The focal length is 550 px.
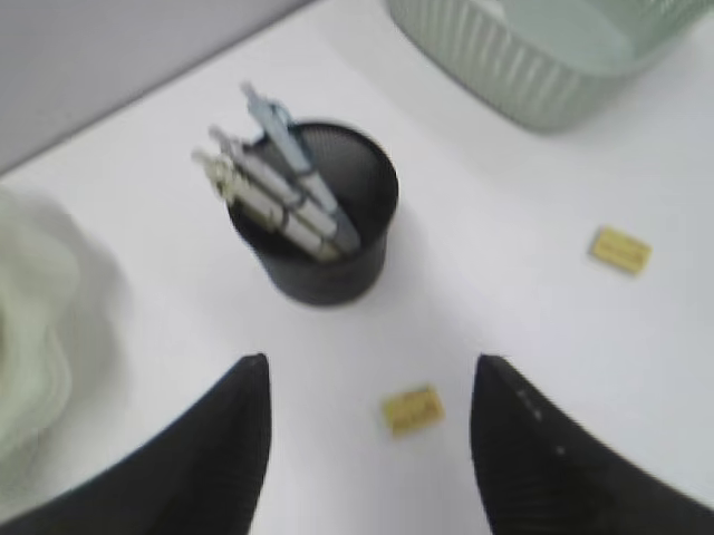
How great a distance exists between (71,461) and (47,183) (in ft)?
0.599

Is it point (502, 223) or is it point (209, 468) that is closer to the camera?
point (209, 468)

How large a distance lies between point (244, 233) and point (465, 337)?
155 mm

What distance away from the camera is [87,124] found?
0.390 meters

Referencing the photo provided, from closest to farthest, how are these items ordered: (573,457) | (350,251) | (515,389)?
(573,457) < (515,389) < (350,251)

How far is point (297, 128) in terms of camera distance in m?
0.282

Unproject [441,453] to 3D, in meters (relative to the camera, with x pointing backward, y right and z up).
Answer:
(-0.315, 0.048, -0.118)

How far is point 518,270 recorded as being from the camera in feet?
1.153

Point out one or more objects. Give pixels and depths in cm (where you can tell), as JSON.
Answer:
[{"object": "pens", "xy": [280, 184], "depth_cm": 25.6}, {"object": "holder", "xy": [325, 262]}]

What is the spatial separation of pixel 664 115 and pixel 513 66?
0.136m

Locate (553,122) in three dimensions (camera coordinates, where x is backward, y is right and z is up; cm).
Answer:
(-36.1, 12.9, 8.2)

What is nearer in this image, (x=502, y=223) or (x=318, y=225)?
(x=318, y=225)

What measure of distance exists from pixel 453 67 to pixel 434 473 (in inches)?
10.59

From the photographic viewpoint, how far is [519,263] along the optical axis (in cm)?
35.3

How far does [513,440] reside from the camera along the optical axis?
0.091m

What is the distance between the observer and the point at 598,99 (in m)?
0.339

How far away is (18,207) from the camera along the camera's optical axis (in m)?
0.336

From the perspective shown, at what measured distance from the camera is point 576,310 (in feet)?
1.121
